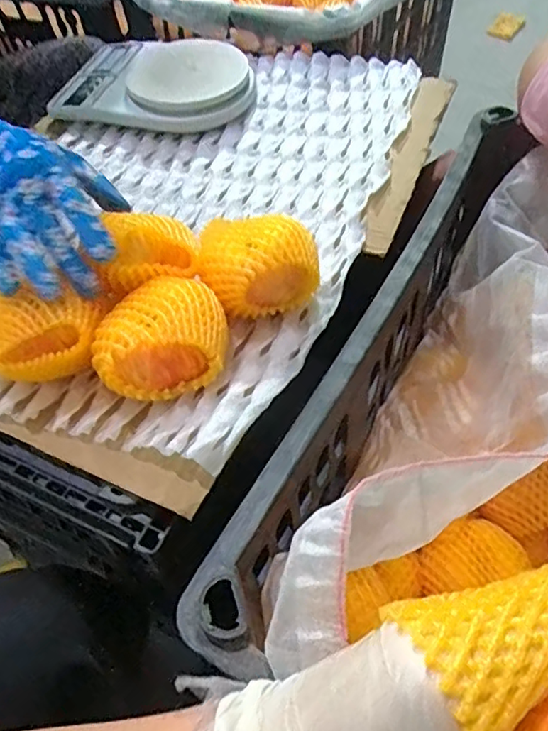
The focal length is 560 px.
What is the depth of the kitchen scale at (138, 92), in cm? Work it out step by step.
Edge pixels: (49, 102), (256, 89)
True size ~ 23.8 cm
Size in the image = sqrt((256 - 49)**2 + (102 - 89)**2) = 207 px
Distance = focal length * true size / size in the image = 560 * 23.8 / 207 = 64.4 cm
